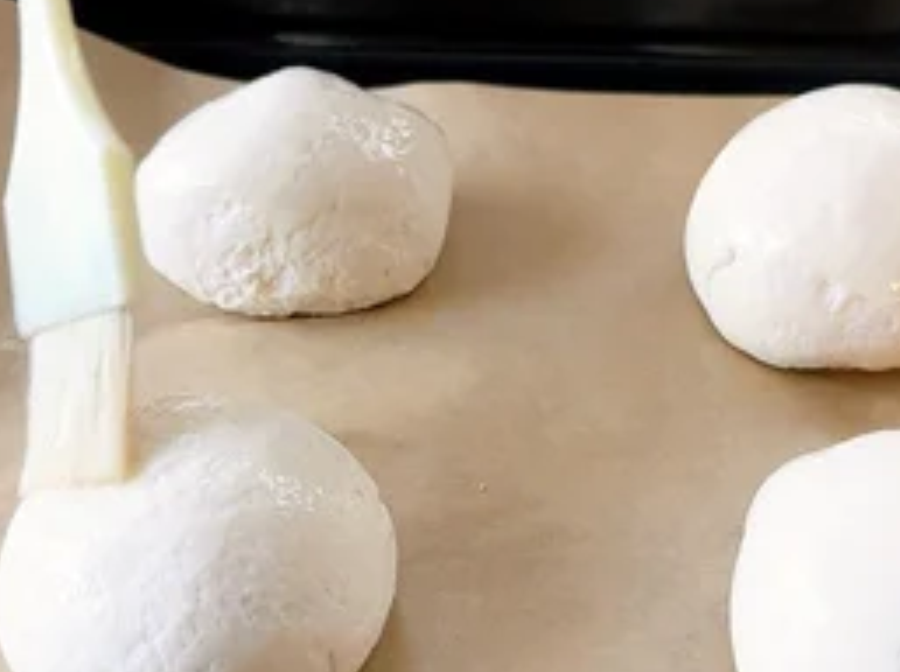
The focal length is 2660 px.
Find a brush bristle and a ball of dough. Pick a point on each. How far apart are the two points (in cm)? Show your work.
Brush bristle: at (82, 404), depth: about 62.0 cm
Ball of dough: at (201, 582), depth: about 61.1 cm
Offset across the image: about 5.0 cm
Depth offset = 62.0 - 61.1 = 0.9 cm
Total distance = sqrt(offset across the image^2 + depth offset^2) = sqrt(5.0^2 + 0.9^2) = 5.1 cm
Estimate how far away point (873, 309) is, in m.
0.700
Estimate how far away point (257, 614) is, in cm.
60.6
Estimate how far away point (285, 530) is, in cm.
61.6
